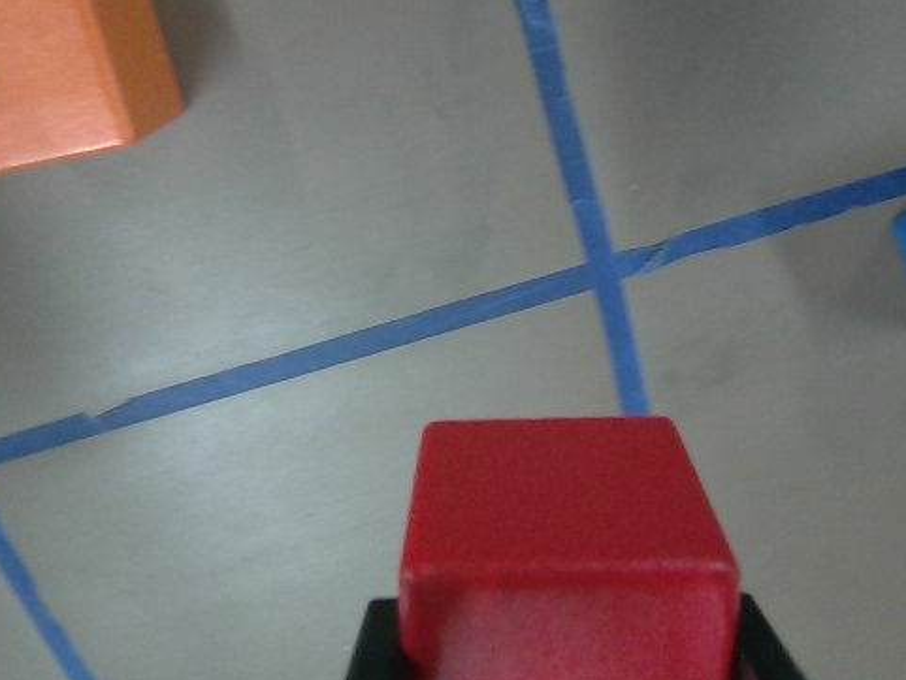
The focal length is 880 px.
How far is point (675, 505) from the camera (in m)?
0.140
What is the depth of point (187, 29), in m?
0.265
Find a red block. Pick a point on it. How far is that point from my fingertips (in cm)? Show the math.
Where the fingertips would meet: at (557, 643), depth ≈ 16.0 cm
Red block: at (567, 605), depth ≈ 12.7 cm
Forward = object depth - fingertip depth = 12.7 - 16.0 = -3.3 cm
Right of the fingertips ≈ -0.1 cm
Down from the fingertips ≈ -1.7 cm
Total distance = √(forward² + right² + down²) = √((-3.3)² + (-0.1)² + (-1.7)²) = 3.7 cm
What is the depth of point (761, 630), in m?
0.138
